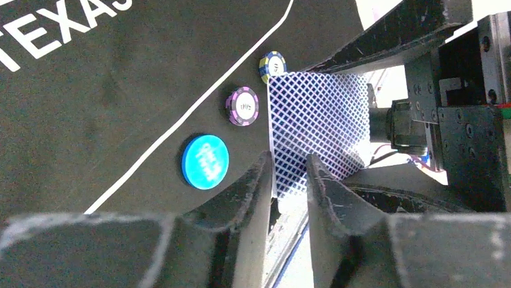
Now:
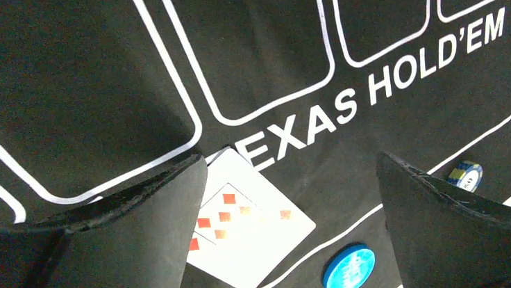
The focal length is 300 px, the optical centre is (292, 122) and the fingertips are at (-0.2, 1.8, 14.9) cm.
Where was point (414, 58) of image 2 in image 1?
out of view
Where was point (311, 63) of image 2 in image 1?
out of view
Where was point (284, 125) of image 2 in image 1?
[56, 10]
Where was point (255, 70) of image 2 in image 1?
out of view
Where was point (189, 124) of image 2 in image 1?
out of view
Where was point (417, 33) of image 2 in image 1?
out of view
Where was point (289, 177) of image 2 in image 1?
[88, 61]
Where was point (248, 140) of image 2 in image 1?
[19, 23]
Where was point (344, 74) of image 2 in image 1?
out of view
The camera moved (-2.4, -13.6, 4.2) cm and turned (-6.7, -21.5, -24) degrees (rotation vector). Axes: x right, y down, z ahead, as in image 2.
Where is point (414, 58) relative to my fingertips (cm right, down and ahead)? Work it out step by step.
In image 1: out of view, so can't triangulate
Depth ≈ 19.9 cm
Right of the camera = (x - centre x) × depth / focal length = (414 - 292) × 19.9 / 300 = 8.1 cm
Down from the camera = (y - centre y) × depth / focal length = (58 - 122) × 19.9 / 300 = -4.2 cm
From the fingertips = (right, down, depth) - fingertips = (8.1, -4.2, 19.9) - (-0.2, 1.8, 14.9) = (8.3, -6.0, 5.0) cm
Between the fingers? no
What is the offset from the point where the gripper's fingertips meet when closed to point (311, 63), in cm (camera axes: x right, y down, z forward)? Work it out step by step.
In image 1: out of view, so can't triangulate
Depth ≈ 16.1 cm
Right of the camera = (x - centre x) × depth / focal length = (311 - 292) × 16.1 / 300 = 1.0 cm
Down from the camera = (y - centre y) × depth / focal length = (63 - 122) × 16.1 / 300 = -3.2 cm
From the fingertips = (right, down, depth) - fingertips = (1.0, -3.2, 16.1) - (-0.2, 1.8, 14.9) = (1.2, -5.0, 1.2) cm
Between the fingers? no
